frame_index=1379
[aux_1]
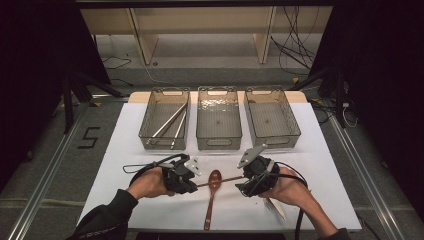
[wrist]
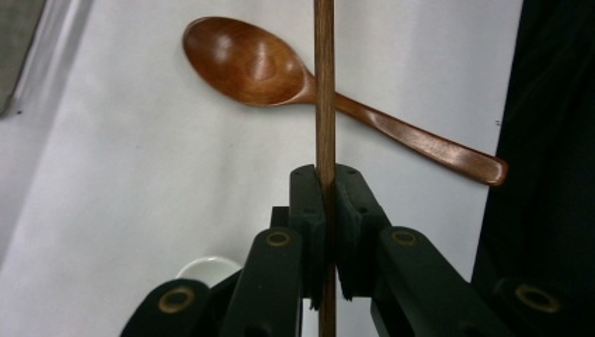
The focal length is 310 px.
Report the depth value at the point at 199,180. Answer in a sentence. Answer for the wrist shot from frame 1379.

The depth of the point at 199,180 is 164mm.

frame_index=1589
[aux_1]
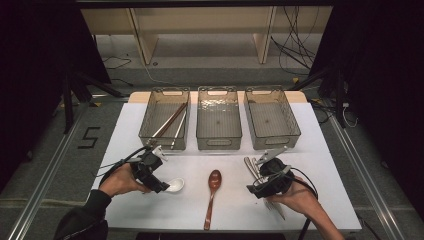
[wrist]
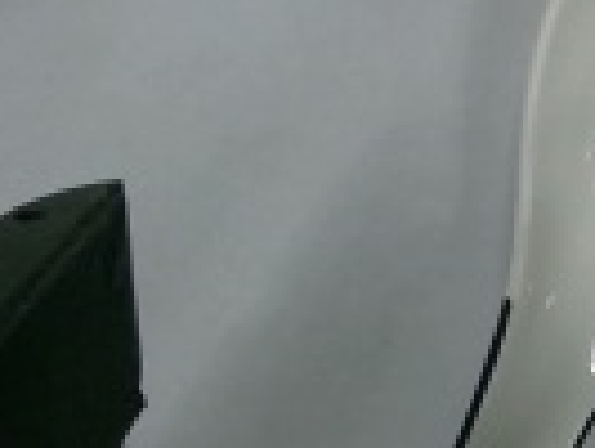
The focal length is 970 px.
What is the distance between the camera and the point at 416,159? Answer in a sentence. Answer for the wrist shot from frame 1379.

The photo places the point at 416,159 at a depth of 167mm.

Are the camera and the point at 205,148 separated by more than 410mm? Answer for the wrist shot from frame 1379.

No

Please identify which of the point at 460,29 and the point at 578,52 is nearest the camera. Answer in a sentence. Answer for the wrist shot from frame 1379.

From the camera's viewpoint, the closer of the point at 460,29 and the point at 578,52 is the point at 460,29.

